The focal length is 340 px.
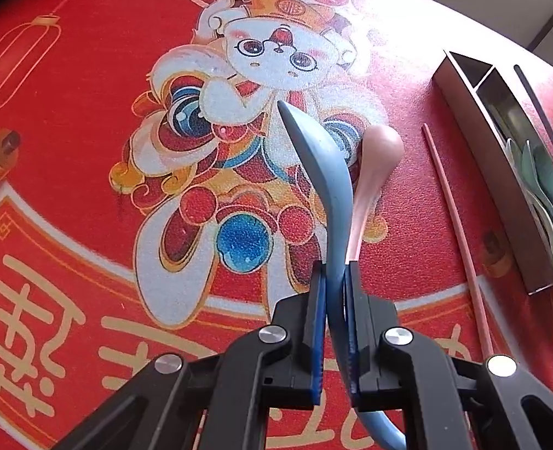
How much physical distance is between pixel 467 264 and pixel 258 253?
0.514 ft

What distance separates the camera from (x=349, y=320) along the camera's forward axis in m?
0.091

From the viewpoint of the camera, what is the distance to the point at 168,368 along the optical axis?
73 mm

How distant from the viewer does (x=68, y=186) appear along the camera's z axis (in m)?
0.196

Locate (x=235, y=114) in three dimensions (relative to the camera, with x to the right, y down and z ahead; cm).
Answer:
(-3.3, -8.4, 24.9)

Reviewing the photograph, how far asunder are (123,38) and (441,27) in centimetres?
45.0

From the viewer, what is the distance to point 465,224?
0.814ft

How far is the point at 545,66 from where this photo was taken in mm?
483

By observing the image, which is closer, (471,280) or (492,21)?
(471,280)

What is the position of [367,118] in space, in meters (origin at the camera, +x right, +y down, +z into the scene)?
(0.079, -0.093, 0.277)

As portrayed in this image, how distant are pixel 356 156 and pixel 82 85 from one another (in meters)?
0.238

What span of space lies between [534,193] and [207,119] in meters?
0.314

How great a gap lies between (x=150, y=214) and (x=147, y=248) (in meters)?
0.022

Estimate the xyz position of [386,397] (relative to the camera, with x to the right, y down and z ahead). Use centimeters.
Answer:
(2.4, 4.1, 6.8)

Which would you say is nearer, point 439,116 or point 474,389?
point 474,389

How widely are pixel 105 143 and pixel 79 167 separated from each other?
0.026m

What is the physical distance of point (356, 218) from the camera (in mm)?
226

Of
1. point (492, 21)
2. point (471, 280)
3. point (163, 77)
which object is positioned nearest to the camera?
point (471, 280)

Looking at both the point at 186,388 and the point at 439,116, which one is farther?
the point at 439,116

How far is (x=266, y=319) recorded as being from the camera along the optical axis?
0.190m

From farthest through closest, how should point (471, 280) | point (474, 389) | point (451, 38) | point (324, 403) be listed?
point (451, 38) → point (471, 280) → point (324, 403) → point (474, 389)

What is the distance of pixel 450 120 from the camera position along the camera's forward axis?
30.5cm

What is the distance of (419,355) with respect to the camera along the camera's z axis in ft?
0.233
